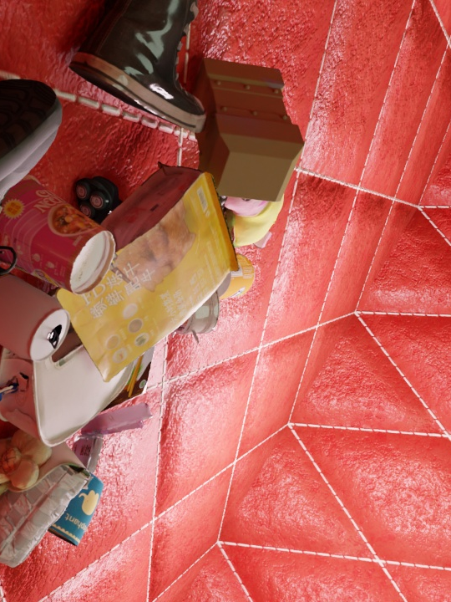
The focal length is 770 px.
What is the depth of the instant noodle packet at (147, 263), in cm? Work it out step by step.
Edges: (218, 197), (79, 338)
True size ≈ 22.9 cm
Apparent size = √((218 − 79)² + (338 − 197)²) = 198 px
Depth = focal length × true size / apparent size = 770 × 22.9 / 198 = 89.1 cm
